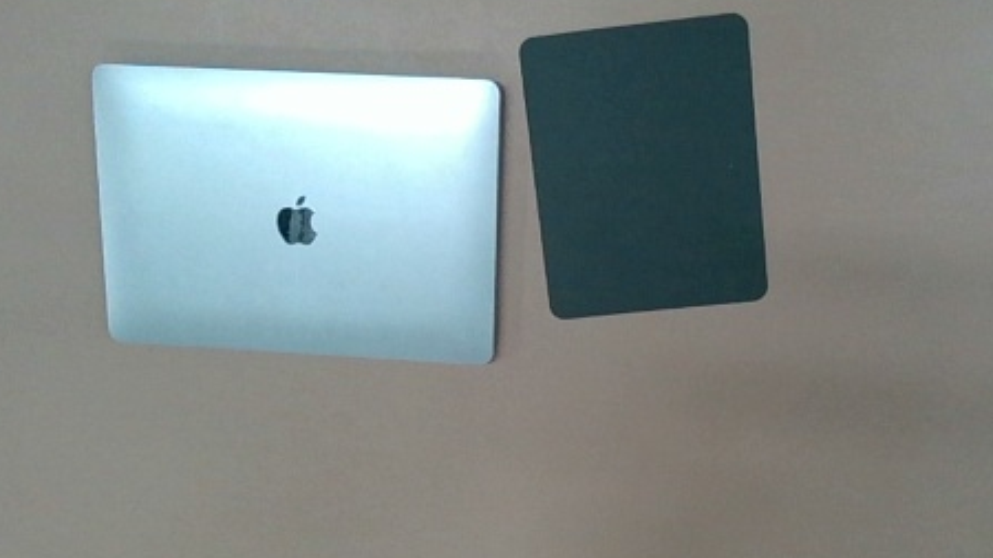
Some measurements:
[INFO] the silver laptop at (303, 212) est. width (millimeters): 210
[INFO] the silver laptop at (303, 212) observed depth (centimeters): 63.9
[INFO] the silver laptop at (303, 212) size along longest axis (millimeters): 305
